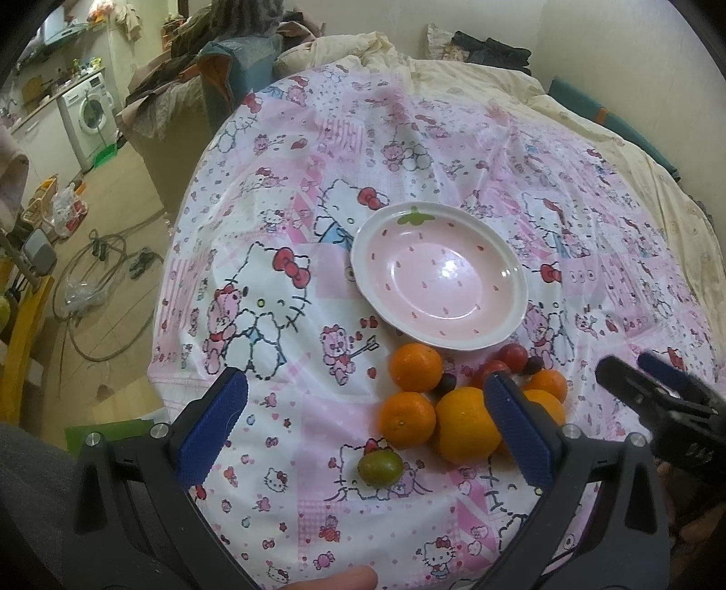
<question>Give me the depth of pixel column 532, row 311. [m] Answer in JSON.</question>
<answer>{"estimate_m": 0.283}</answer>
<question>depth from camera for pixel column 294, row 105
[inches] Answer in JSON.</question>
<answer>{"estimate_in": 16.1}</answer>
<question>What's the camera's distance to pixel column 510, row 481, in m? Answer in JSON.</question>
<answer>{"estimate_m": 0.169}</answer>
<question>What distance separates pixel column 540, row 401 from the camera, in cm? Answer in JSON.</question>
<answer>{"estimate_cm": 18.1}</answer>
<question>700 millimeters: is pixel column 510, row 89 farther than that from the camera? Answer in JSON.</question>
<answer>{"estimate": true}</answer>
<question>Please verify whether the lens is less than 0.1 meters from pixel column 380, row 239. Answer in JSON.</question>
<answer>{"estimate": false}</answer>
